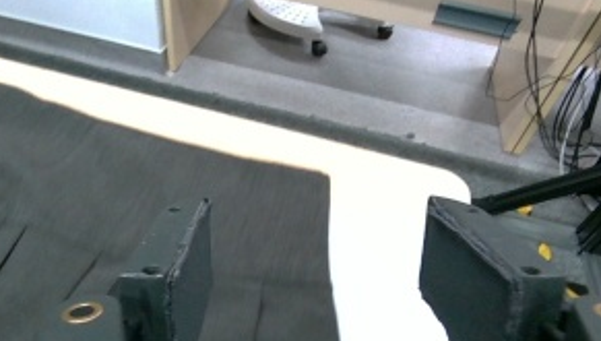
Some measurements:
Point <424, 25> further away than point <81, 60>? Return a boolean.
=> false
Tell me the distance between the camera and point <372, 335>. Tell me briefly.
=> Around 26 cm.
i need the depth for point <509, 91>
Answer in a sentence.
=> Point <509, 91> sits about 156 cm away.
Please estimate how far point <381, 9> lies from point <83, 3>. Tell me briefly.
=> Estimated: 95 cm.
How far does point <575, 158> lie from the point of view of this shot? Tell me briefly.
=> Close to 139 cm.
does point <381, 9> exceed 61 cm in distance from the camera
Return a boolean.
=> true
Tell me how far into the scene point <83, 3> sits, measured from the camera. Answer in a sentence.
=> That's 145 cm.
